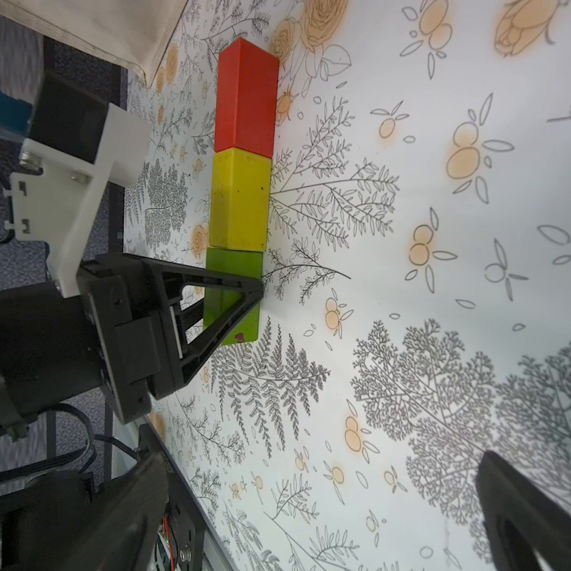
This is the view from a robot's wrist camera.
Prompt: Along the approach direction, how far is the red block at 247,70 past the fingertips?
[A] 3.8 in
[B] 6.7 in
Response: B

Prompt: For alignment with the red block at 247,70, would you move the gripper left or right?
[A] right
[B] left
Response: B

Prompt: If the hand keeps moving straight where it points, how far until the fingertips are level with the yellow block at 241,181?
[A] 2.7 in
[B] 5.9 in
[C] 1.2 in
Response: B

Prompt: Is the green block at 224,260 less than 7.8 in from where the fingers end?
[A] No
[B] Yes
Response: B

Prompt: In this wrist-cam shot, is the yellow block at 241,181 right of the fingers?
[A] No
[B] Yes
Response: A

